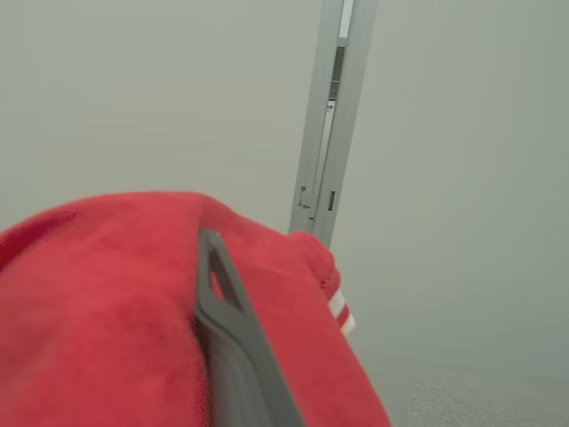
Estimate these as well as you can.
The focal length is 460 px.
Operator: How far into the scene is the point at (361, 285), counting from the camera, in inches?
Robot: about 35.5 inches
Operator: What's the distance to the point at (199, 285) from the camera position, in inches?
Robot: about 3.5 inches
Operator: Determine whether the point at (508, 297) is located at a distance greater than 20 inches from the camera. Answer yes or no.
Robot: yes
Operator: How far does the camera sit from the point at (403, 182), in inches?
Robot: about 34.0 inches
